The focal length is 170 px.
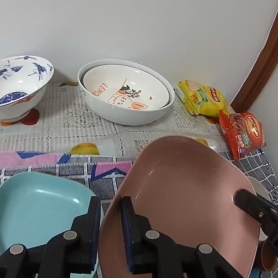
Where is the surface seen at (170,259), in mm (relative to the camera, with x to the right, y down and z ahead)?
(16, 49, 59)

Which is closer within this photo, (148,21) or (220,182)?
(220,182)

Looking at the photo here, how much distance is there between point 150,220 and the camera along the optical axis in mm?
131

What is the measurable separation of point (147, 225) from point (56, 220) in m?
0.150

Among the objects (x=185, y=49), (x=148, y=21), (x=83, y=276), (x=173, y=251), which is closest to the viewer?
(x=173, y=251)

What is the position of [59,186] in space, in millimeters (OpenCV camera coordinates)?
(-99, 60, 196)

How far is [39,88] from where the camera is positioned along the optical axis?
0.741 feet

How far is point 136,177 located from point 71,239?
7.5 centimetres

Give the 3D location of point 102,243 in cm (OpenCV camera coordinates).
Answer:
(-2.2, 6.8, 9.7)

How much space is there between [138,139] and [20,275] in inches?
11.15

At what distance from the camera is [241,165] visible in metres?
0.381

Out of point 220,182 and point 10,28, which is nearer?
point 220,182

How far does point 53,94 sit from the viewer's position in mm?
345

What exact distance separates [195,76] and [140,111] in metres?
0.338

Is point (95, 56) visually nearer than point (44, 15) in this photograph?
No

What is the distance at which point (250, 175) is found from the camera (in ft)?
1.206

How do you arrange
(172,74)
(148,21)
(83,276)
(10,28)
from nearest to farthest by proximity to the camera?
(83,276) → (10,28) → (148,21) → (172,74)

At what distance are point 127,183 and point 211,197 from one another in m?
0.093

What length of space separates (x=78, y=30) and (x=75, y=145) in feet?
0.829

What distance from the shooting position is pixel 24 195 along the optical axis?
181 mm

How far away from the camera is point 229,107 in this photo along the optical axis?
1.595ft

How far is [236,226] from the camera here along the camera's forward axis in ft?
0.456

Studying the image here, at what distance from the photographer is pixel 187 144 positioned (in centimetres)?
15.2
